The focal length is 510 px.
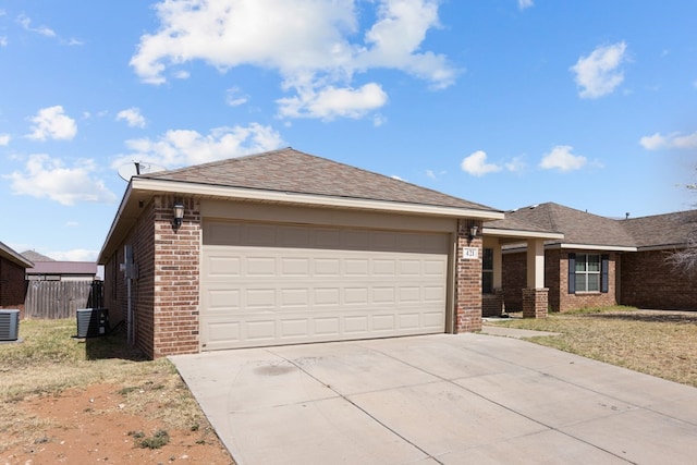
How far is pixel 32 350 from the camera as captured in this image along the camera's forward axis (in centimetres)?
1124

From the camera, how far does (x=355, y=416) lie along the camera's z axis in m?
5.56

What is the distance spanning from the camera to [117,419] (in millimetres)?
5414

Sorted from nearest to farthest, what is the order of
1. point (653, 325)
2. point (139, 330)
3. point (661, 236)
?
point (139, 330) → point (653, 325) → point (661, 236)

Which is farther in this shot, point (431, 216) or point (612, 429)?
point (431, 216)

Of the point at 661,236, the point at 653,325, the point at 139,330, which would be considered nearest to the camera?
the point at 139,330

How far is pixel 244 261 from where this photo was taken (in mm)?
9078

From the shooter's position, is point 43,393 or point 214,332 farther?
point 214,332

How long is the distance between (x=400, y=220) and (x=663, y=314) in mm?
13597

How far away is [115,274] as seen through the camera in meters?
19.7

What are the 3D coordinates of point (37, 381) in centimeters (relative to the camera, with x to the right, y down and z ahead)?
(-455, 218, 739)

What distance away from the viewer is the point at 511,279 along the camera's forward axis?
855 inches

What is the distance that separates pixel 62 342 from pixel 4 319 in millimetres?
1562

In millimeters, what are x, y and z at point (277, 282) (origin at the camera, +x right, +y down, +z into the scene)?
(-1317, 925, 9328)

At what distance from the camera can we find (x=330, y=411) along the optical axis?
5719 mm

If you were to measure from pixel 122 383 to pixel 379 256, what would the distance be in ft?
17.6

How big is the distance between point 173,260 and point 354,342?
3.74 m

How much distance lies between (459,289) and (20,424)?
833 centimetres

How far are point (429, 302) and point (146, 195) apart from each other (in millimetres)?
6146

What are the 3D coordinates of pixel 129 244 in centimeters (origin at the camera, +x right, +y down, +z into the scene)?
(-582, 32, 1341)

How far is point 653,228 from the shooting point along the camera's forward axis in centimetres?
2305

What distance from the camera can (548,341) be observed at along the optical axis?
10.4m

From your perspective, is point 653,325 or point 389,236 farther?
point 653,325
